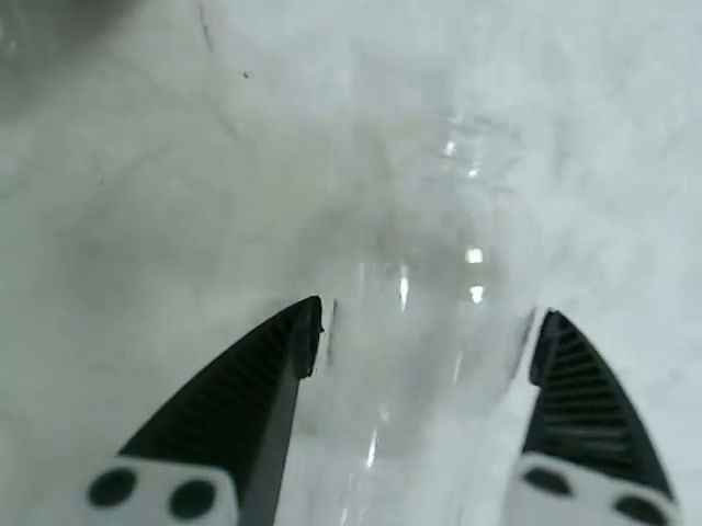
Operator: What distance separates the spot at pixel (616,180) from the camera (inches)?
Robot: 4.8 in.
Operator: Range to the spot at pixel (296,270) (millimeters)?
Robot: 133 mm.
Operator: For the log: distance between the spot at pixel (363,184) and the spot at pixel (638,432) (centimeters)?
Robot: 7.9 cm.
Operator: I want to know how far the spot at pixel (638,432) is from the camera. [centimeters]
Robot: 8.9 cm.
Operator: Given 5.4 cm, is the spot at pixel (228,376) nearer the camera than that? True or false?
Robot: False.
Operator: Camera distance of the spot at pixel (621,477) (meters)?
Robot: 0.080 m.
